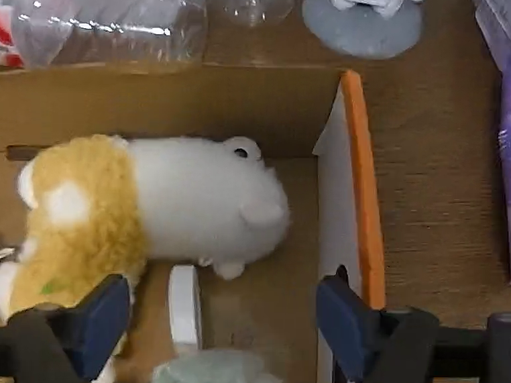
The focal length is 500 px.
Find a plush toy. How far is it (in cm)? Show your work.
Position in the image: (109, 203)
Opposite edges: (27, 231), (281, 186)
Size in pixels = √((281 - 27)² + (231 - 186)²) = 258 px
True size ≈ 10.9 cm
Distance = focal length × true size / size in pixels = 500 × 10.9 / 258 = 21.1 cm
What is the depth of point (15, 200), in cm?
26.3
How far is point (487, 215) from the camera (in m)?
0.240
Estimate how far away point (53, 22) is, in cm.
26.3
